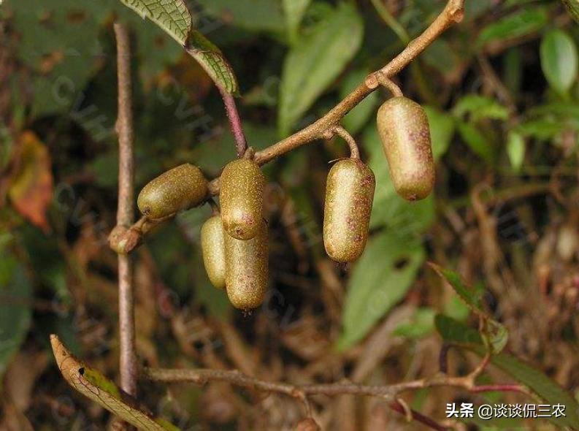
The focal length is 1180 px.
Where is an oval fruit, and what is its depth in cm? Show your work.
Location: (347, 209)
Endpoints: (342, 261), (353, 158)
Span in pixels = sqrt((353 - 342)^2 + (261 - 158)^2) = 104 px
Physical span ≈ 3.1 cm
Distance = focal length * physical span / span in pixels = 1180 * 3.1 / 104 = 35.2 cm
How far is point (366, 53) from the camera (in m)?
0.636
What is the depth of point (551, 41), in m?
0.610
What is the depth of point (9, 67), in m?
0.631
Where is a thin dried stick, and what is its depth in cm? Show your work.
Location: (126, 213)
Endpoints: (123, 26), (132, 394)
Span in pixels = sqrt((132 - 123)^2 + (394 - 26)^2) = 368 px
Physical span ≈ 13.4 cm
Distance = focal length * physical span / span in pixels = 1180 * 13.4 / 368 = 43.0 cm
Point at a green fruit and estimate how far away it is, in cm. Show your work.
Location: (407, 147)
Endpoints: (396, 97), (418, 199)
Span in pixels = sqrt((418 - 396)^2 + (199 - 97)^2) = 104 px
Physical span ≈ 3.1 cm
Distance = focal length * physical span / span in pixels = 1180 * 3.1 / 104 = 35.2 cm
